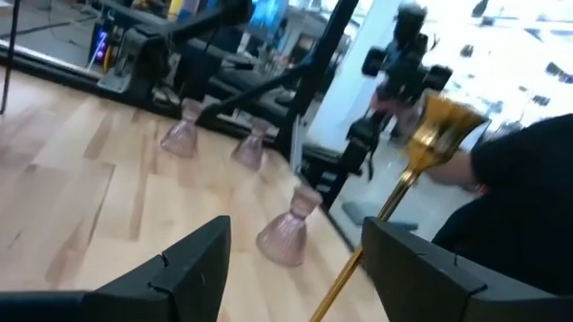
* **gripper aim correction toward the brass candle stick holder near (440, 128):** 6.8 cm right, then 2.7 cm up
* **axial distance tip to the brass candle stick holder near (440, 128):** 4.4 cm
